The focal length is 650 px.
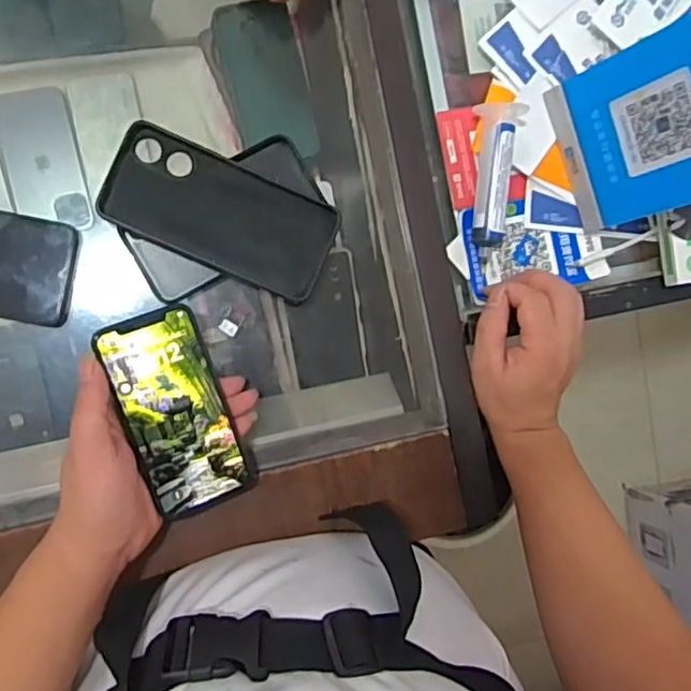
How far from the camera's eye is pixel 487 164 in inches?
20.11

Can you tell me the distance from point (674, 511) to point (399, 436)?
1087mm

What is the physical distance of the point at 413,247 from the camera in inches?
20.35

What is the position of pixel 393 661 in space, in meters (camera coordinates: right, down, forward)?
(0.027, 0.179, 0.369)

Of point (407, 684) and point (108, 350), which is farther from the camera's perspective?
point (108, 350)

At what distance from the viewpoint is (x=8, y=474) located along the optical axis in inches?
20.11

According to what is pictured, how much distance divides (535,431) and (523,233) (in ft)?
0.54

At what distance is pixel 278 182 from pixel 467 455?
25.9 cm

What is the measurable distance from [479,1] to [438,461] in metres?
0.38

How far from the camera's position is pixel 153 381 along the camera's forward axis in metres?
0.45

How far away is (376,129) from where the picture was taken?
51.8 centimetres

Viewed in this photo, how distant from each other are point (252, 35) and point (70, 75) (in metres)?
0.22

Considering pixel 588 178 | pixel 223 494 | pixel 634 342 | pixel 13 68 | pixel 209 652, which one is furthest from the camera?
pixel 634 342

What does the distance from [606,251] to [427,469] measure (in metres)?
0.23

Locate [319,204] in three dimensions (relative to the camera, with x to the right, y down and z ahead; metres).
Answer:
(-0.020, -0.105, 0.485)

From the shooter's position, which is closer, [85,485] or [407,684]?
[407,684]

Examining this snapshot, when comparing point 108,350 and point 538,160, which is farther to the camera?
point 538,160

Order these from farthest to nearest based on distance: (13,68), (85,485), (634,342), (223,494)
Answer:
(634,342), (13,68), (223,494), (85,485)

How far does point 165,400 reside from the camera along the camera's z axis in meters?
0.45

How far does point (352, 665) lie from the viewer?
14.05 inches

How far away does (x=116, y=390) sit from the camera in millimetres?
437

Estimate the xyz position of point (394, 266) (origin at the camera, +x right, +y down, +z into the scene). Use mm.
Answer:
(40, -64, 528)

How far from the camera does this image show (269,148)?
0.49 metres
